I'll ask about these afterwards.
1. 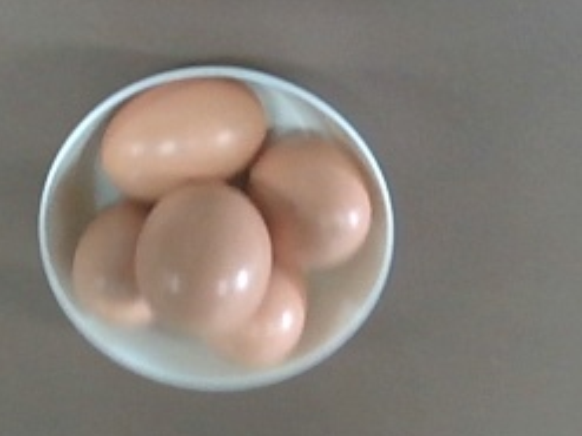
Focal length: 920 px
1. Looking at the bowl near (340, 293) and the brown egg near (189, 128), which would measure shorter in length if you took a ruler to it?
The brown egg
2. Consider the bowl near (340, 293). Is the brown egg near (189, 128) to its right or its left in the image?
Left
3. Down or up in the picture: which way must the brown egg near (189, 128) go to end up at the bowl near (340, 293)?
Down
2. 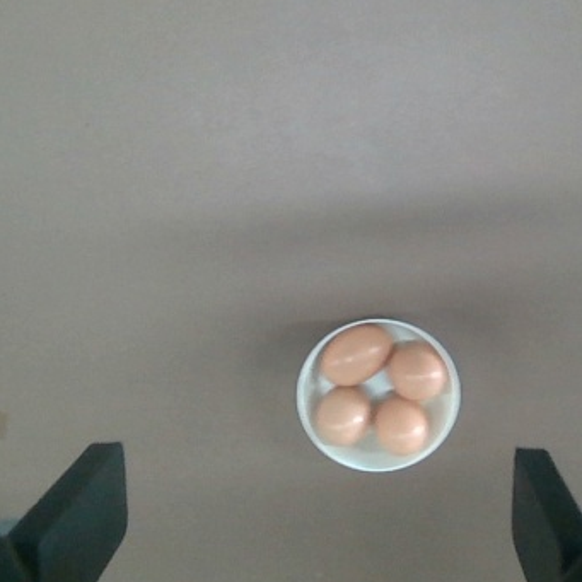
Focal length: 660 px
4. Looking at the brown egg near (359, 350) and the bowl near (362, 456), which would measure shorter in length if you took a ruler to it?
The brown egg
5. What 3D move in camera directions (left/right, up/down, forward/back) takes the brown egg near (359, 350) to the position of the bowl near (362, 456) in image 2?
Right 0.2 centimetres, down 8.3 centimetres and forward 0.8 centimetres
